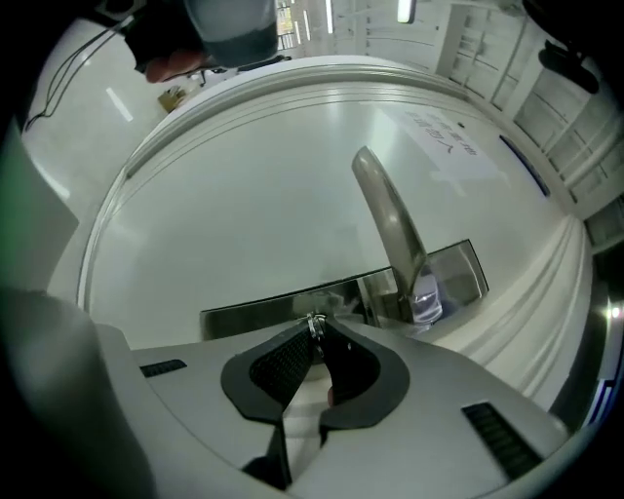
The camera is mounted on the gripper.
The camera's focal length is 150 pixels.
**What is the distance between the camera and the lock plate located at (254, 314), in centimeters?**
13.3

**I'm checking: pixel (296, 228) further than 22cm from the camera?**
Nope

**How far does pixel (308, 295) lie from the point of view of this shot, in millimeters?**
132

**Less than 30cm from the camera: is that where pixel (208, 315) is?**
Yep

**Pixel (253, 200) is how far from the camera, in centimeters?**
18.9

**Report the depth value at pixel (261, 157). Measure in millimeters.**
223

